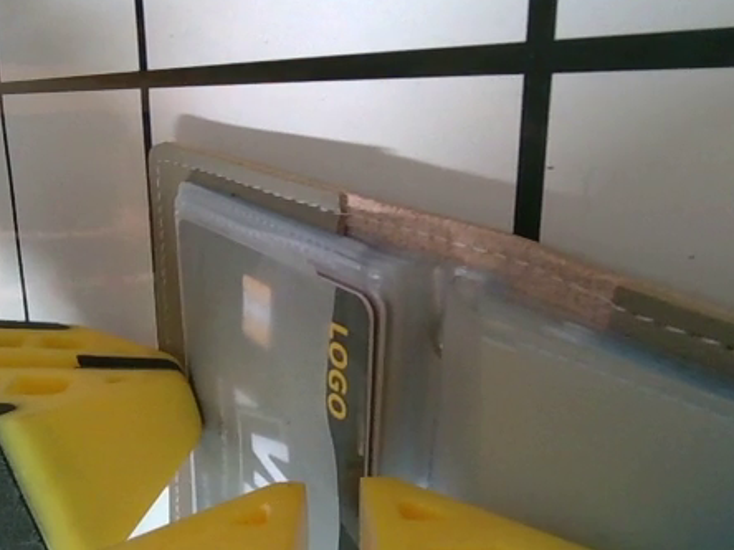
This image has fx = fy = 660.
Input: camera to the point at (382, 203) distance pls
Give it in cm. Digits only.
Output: 10.4
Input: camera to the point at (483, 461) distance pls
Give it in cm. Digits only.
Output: 9.1
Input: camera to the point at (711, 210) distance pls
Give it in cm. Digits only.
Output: 7.3
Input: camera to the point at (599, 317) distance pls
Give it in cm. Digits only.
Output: 8.0
